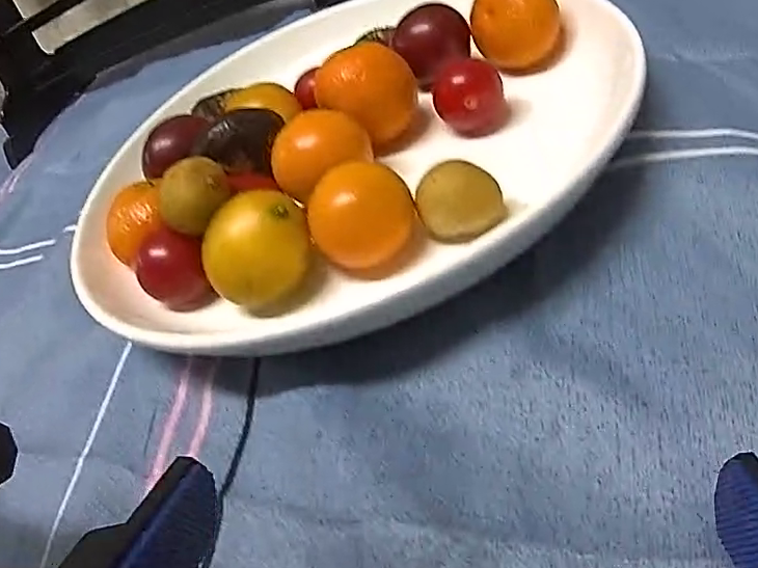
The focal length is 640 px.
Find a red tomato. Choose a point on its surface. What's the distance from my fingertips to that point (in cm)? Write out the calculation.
Where the fingertips would meet: at (473, 458), depth ≈ 12.9 cm
Red tomato: at (466, 89), depth ≈ 24.6 cm
Ahead = object depth − fingertip depth = 24.6 − 12.9 = 11.7 cm
Right of the fingertips ≈ -0.2 cm
Down from the fingertips ≈ -11.3 cm
Distance = √(ahead² + right² + down²) = √(11.7² + (-0.2)² + (-11.3)²) = 16.3 cm
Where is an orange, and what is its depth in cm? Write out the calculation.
Position in the image: (362, 216)
Opposite edges: (321, 176), (399, 254)
Apparent span = √((399 − 321)² + (254 − 176)²) = 110 px
True span ≈ 3.6 cm
Distance = focal length × true span ÷ apparent span = 640 × 3.6 ÷ 110 = 20.9 cm
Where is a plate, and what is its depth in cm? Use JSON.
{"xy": [576, 108], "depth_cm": 24.3}
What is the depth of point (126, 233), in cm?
23.4
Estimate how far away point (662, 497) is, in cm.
14.0
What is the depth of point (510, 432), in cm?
16.5
